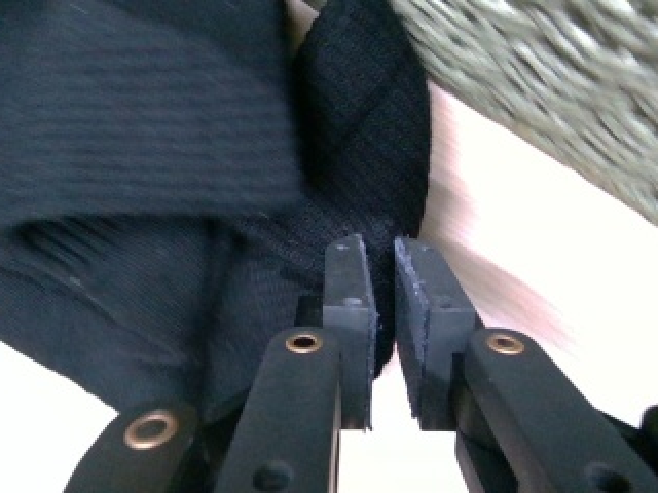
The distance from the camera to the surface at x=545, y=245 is 0.130m.
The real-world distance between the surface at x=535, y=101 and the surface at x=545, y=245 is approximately 0.043m.
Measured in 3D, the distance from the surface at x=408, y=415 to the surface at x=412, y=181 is 0.069m.
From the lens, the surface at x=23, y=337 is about 0.112m away.
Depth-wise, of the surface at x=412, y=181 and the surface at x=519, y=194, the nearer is the surface at x=412, y=181.
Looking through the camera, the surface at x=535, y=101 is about 0.111m away.
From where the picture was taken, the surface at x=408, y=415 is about 0.128m away.
